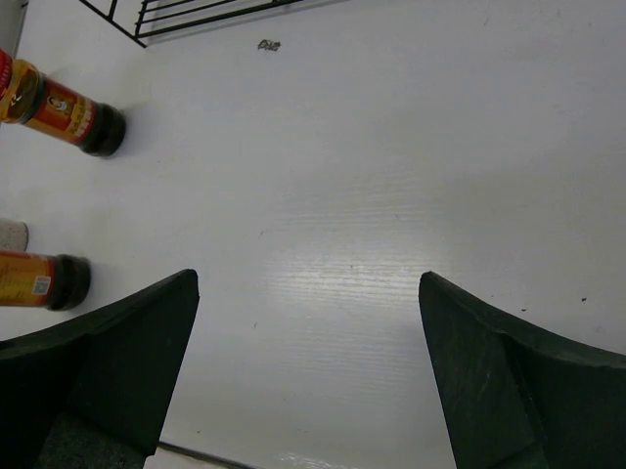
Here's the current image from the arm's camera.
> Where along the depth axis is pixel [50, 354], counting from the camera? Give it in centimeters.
Depth: 7.2 cm.
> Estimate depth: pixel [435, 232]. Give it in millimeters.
Close to 272 mm.
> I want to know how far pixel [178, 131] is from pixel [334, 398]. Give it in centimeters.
That's roughly 31.8 cm.
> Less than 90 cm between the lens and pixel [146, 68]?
yes
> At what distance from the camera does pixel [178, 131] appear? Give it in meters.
0.420 m or so.
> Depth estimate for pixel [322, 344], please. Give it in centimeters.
29.4 cm.
